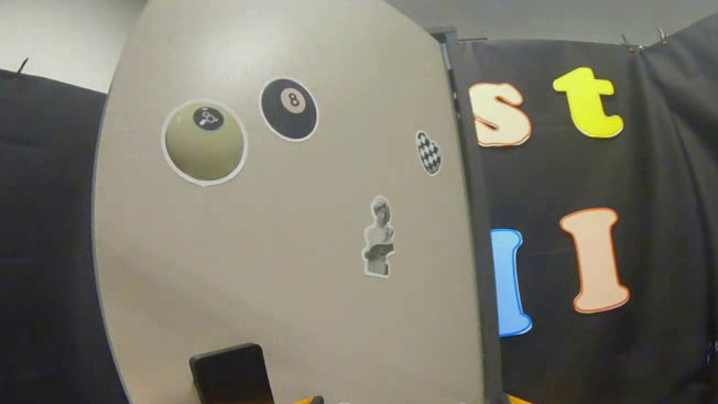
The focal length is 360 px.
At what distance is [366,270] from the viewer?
0.786 ft

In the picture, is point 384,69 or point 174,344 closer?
point 174,344

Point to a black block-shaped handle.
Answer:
(232,382)

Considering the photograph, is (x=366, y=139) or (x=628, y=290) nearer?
(x=366, y=139)

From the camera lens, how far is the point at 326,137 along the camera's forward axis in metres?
0.236

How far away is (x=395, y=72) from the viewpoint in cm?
32.7

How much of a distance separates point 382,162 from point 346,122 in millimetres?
48

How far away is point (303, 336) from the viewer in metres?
0.186

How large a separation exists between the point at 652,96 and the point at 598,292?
0.751 metres

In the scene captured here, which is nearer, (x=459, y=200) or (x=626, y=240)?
(x=459, y=200)

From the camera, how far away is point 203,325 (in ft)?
0.469

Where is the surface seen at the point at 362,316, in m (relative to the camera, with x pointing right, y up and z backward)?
(0.001, -0.088, -0.227)

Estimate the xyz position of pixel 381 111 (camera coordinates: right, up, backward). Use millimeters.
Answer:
(17, 88, -293)

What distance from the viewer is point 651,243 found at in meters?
0.711

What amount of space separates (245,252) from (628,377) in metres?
1.033

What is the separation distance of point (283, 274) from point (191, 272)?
55 millimetres

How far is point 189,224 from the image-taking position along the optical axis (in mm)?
152

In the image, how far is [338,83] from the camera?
0.845ft
